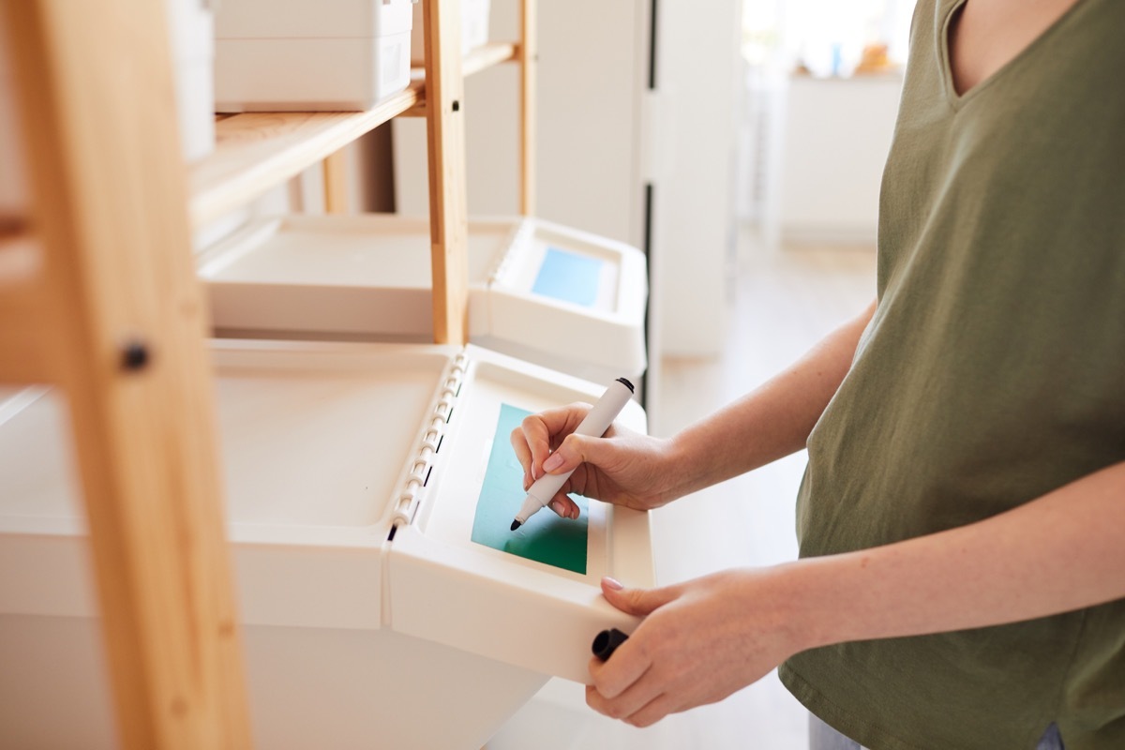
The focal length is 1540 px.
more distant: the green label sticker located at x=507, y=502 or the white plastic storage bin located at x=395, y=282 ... white plastic storage bin
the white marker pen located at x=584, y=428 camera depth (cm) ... 112.4
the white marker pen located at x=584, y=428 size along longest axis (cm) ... 13.8
